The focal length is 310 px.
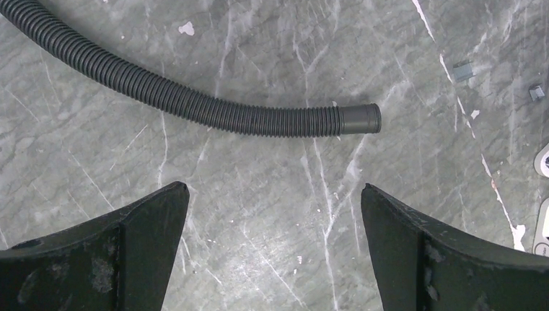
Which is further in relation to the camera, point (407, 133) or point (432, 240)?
point (407, 133)

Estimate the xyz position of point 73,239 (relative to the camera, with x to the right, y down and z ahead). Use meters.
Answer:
(-0.052, 0.022, 0.082)

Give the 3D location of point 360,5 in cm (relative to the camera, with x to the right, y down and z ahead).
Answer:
(7.2, -12.5, 25.5)

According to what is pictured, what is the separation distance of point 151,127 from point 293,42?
0.139m

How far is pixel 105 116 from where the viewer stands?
0.867 ft

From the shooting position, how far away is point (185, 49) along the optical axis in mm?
257

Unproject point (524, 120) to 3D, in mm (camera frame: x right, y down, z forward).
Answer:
(228, -32, 273)

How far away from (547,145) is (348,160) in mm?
187

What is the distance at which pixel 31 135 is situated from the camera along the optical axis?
26.5 centimetres

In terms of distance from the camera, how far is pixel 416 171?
0.912ft

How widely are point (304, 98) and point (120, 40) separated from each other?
0.519 feet

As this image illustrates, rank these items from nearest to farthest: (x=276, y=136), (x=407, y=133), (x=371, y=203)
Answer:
(x=371, y=203) → (x=276, y=136) → (x=407, y=133)

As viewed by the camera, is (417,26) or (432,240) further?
(417,26)

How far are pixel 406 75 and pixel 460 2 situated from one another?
0.076 m

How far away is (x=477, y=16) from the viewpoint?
25.8 cm

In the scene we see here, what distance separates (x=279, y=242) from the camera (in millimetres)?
285

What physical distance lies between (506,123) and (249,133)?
232 mm

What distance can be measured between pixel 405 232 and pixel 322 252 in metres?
0.206

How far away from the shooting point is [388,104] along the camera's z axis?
0.268 metres

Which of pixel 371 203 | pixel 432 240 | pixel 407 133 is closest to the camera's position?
pixel 432 240

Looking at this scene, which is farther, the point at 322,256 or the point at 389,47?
the point at 322,256

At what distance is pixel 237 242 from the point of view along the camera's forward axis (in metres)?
0.284

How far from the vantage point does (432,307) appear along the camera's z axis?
0.077 metres
